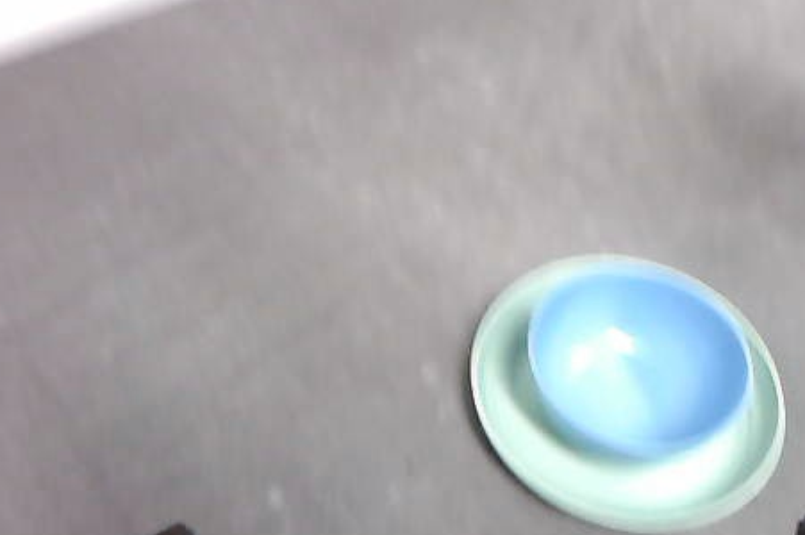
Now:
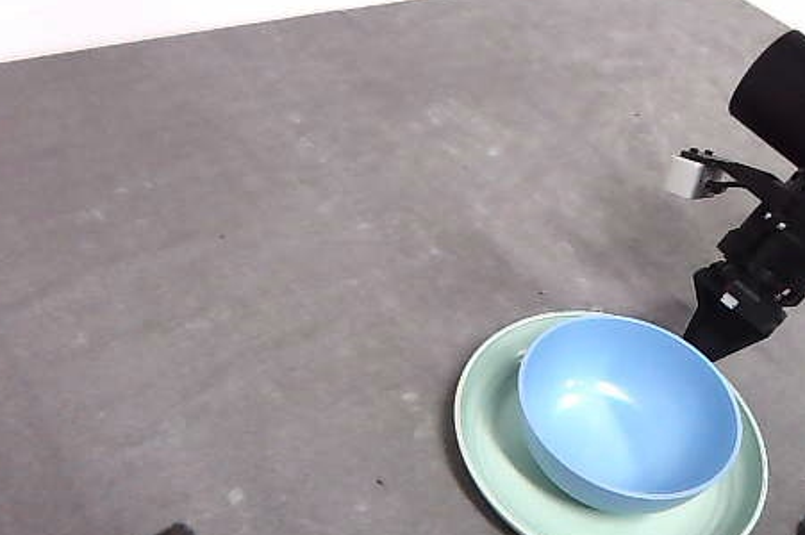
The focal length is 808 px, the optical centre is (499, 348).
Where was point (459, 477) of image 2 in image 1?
[486, 450]
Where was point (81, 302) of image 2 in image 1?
[99, 313]
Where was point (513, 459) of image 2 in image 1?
[534, 426]
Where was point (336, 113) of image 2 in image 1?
[322, 66]
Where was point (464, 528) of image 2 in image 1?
[495, 502]
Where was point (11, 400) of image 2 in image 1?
[51, 424]
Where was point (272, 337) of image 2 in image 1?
[288, 327]
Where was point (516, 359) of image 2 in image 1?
[530, 321]
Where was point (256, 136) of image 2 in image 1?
[244, 105]
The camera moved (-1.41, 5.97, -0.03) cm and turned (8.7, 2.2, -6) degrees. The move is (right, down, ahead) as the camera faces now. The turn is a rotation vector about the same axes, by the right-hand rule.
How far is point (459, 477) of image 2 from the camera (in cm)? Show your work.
Same point in image 1: (486, 450)
Lens distortion: small
Without the rotation = (486, 450) rotated by (-8.7, -2.2, 6) degrees = (437, 574)
Disparity in y = 574 - 477 = 97 px
Pixels from centre = 574 - 348 = 226 px
Depth = (focal length × move down - pixels from centre × move ahead) / disparity = (808 × 5.97 - 226 × (-0.03)) / 97 = (4823.76 - (-6.78)) / 97 = 4830.54 / 97 = 49.8 cm
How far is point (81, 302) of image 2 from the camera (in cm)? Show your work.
Same point in image 1: (99, 313)
Lens distortion: small
Without the rotation = (99, 313) rotated by (-8.7, -2.2, 6) degrees = (59, 392)
Disparity in y = 392 - 302 = 90 px
Pixels from centre = 392 - 348 = 44 px
Depth = (focal length × move down - pixels from centre × move ahead) / disparity = (808 × 5.97 - 44 × (-0.03)) / 90 = (4823.76 - (-1.32)) / 90 = 4825.08 / 90 = 53.6 cm
